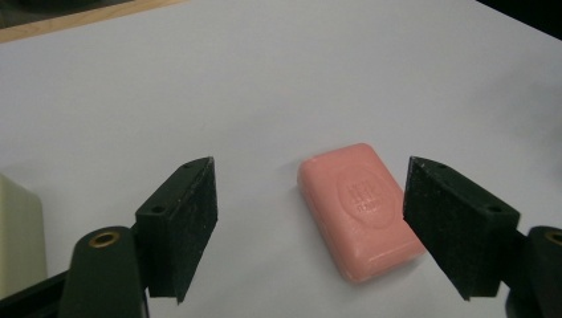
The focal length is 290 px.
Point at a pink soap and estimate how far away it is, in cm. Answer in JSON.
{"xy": [350, 188], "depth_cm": 17.0}
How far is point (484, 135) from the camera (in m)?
0.240
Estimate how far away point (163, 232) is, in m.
0.067
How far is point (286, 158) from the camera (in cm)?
21.4
